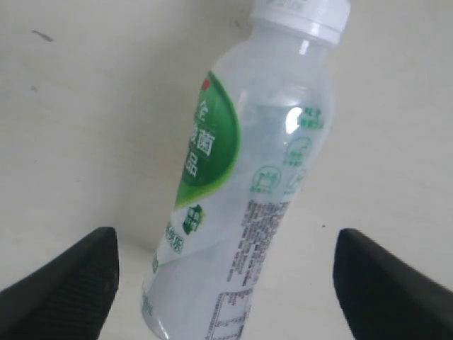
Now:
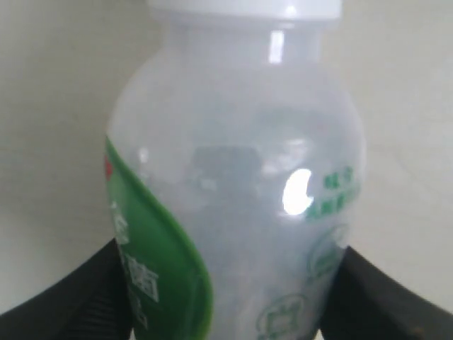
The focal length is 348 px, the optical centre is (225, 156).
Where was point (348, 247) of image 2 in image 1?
on the gripper
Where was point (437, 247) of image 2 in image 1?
[421, 202]
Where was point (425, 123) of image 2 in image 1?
[406, 109]
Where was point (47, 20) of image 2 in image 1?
[184, 38]
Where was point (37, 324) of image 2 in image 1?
on the gripper
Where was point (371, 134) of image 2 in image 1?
[371, 114]
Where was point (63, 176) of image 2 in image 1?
[175, 131]
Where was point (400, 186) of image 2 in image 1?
[391, 152]
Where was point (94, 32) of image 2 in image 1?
[209, 45]
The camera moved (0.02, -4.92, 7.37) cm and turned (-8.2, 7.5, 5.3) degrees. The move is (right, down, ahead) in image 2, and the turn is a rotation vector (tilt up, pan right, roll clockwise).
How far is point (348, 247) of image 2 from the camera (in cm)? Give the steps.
In image 1: it moves with the camera, so can't triangulate
Depth by eye ≈ 10.2 cm
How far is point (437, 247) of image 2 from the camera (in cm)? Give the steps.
In image 1: (421, 202)
Lens distortion: small
Corrected for the turn = (421, 202) rotated by (8.2, -7.5, -5.3) degrees = (365, 136)
Parallax in y = 136 − 247 = -111 px
Pixels from centre = 136 − 156 = -20 px
Depth = (focal length × move down − pixels from centre × move ahead) / parallax = (348 × (-4.92) − (-20) × 7.37) / (-111) = (-1712.16 − (-147.4)) / (-111) = -1564.76 / (-111) = 14.1 cm
